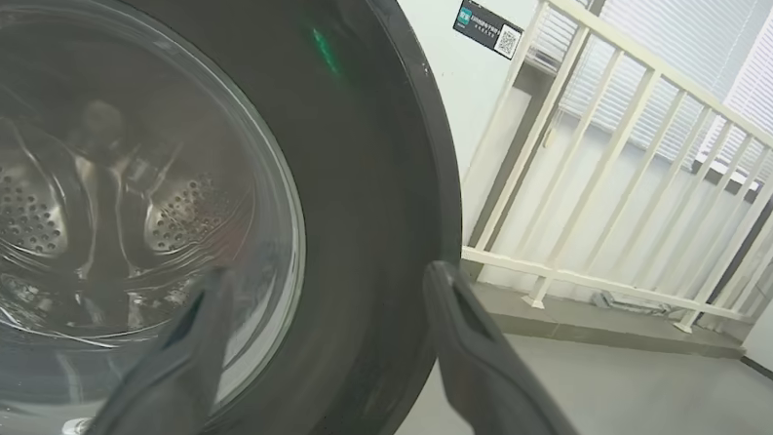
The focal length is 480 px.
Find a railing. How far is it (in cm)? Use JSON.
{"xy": [680, 248], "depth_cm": 230.7}
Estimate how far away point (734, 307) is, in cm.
272.1
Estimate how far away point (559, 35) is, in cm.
152.1
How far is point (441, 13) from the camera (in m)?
0.362
